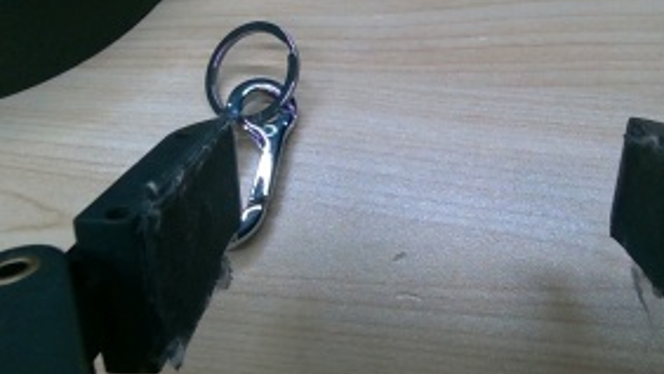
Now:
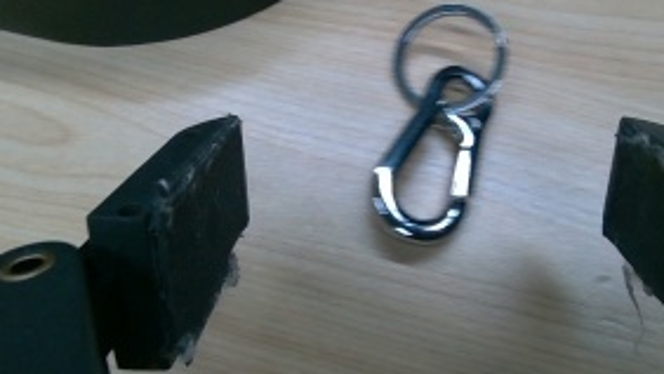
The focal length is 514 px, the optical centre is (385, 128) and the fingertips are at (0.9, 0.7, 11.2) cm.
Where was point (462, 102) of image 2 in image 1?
[265, 111]
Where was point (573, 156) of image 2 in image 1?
[375, 145]
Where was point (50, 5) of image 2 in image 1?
out of view
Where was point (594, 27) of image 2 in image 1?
[401, 23]
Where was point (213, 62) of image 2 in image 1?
[42, 112]
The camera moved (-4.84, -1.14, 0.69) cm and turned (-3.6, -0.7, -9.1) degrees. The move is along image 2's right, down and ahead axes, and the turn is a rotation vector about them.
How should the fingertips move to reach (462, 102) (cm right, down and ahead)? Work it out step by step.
In image 1: (265, 111)
Lens distortion: small
Corrected for the turn = (265, 111) rotated by (3.6, 0.7, 9.1) degrees = (278, 60)
Disparity in x = 278 - 462 = -184 px
Pixels from centre = 278 - 385 = -107 px
Depth = (focal length * move right - pixels from centre * move ahead) / disparity = (514 * (-4.84) - (-107) * 0.69) / (-184) = (-2487.76 - (-73.83)) / (-184) = -2413.93 / (-184) = 13.1 cm
Right of the camera = (x - centre x) * depth / focal length = (462 - 385) * 13.1 / 514 = 2.0 cm
Down from the camera = (y - centre y) * depth / focal length = (102 - 128) * 13.1 / 514 = -0.7 cm
Offset = (right, down, depth) - fingertips = (2.0, -0.7, 13.1) - (0.9, 0.7, 11.2) = (1.1, -1.4, 1.9) cm
Is that point where the fingertips would close? no
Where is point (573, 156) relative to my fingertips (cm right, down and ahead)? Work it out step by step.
In image 1: (375, 145)
Lens distortion: small
Corrected for the turn = (375, 145) rotated by (3.6, 0.7, 9.1) degrees = (381, 112)
Disparity in x = 381 - 573 = -192 px
Pixels from centre = 381 - 385 = -4 px
Depth = (focal length * move right - pixels from centre * move ahead) / disparity = (514 * (-4.84) - (-4) * 0.69) / (-192) = (-2487.76 - (-2.76)) / (-192) = -2485 / (-192) = 12.9 cm
Right of the camera = (x - centre x) * depth / focal length = (573 - 385) * 12.9 / 514 = 4.7 cm
Down from the camera = (y - centre y) * depth / focal length = (156 - 128) * 12.9 / 514 = 0.7 cm
Offset = (right, down, depth) - fingertips = (4.7, 0.7, 12.9) - (0.9, 0.7, 11.2) = (3.8, 0.0, 1.7) cm
Is that point where the fingertips would close? no
